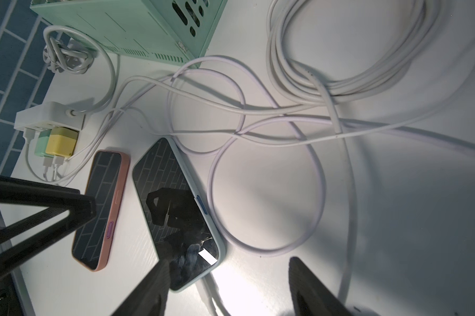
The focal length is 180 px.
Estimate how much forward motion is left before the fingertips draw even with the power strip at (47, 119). 21.9 centimetres
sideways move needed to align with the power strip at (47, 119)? 28.4 centimetres to the left
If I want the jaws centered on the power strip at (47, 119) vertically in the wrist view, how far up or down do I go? 1.9 centimetres up
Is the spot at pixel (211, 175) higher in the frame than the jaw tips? yes
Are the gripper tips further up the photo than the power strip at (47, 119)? no
